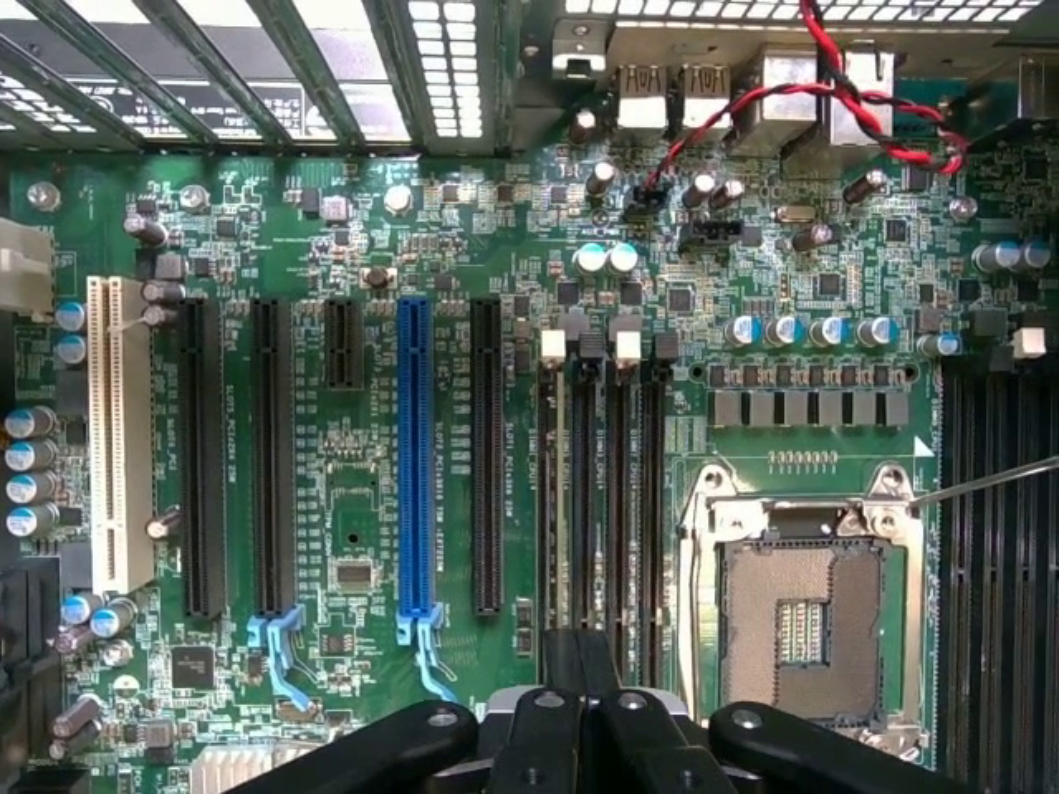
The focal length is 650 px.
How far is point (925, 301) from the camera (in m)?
0.200
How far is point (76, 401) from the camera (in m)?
0.186
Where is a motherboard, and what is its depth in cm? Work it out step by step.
Location: (366, 422)
Opposite edges: (526, 155), (541, 674)
Span in the image = sqrt((541 - 526)^2 + (674 - 155)^2) = 519 px
True span: about 15.6 cm
Depth = focal length * true span / span in the image = 650 * 15.6 / 519 = 19.5 cm
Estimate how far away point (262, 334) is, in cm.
18.5
